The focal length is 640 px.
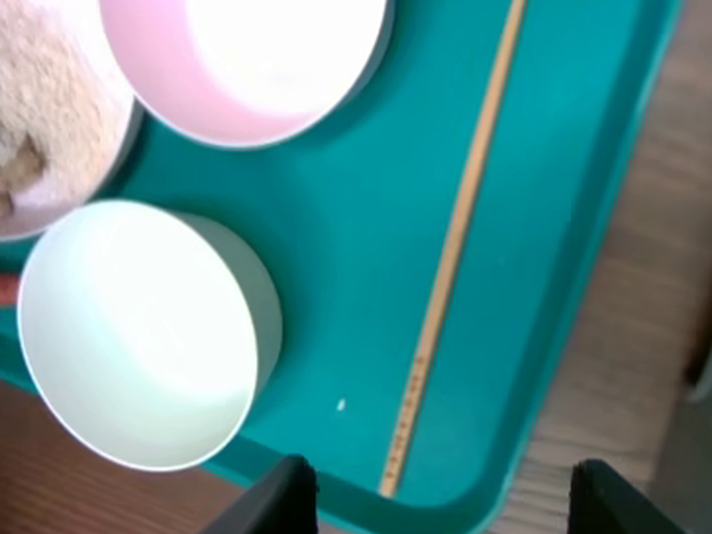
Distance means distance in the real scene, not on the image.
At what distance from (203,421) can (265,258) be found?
0.273ft

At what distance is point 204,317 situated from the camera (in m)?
0.320

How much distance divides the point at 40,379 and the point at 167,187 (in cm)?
10.5

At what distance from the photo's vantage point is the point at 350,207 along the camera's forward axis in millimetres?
287

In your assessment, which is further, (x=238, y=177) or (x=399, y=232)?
(x=238, y=177)

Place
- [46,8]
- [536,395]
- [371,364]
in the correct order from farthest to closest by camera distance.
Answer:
[46,8] → [371,364] → [536,395]

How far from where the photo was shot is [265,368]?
282 mm

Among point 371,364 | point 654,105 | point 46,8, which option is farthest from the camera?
point 46,8

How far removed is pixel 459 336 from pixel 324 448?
9.2 centimetres

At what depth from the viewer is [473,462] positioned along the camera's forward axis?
28.8 centimetres

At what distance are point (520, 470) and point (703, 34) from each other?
198 mm

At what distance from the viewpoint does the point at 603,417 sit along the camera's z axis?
26.5cm

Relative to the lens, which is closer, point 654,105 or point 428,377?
point 654,105

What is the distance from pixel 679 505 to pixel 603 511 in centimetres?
18.7

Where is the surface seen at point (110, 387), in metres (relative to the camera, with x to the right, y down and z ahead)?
(-0.117, 0.058, 0.326)

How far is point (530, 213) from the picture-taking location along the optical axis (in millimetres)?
257

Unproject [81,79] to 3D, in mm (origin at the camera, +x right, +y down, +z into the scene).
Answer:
(-129, -89, 321)

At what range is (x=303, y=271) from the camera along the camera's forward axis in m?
0.302

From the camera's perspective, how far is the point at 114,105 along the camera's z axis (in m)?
0.316

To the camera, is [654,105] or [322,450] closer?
[654,105]

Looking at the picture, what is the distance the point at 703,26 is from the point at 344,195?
0.526 feet

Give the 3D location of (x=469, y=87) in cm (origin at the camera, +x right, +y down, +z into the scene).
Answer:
(4.7, -7.4, 25.7)

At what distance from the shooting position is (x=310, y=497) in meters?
0.097
